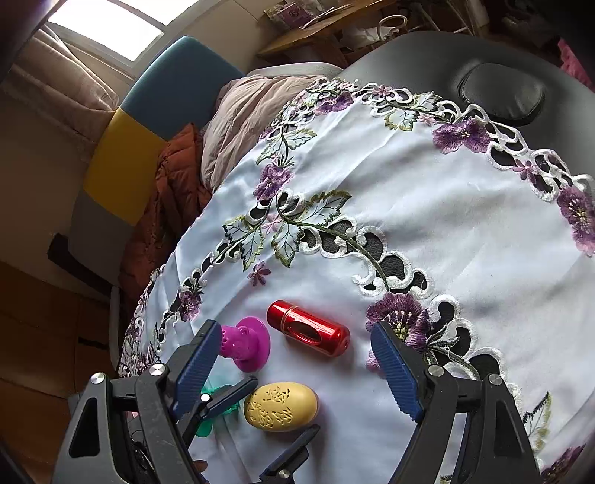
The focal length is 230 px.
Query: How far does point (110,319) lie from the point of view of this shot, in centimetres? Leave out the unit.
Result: 76.8
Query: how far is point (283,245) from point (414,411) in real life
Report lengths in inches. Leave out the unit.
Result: 7.6
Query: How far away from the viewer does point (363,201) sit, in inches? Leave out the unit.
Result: 7.6
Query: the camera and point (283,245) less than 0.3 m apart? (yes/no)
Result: Yes.
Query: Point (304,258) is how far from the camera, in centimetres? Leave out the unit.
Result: 21.3
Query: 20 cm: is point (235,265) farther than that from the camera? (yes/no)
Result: Yes.
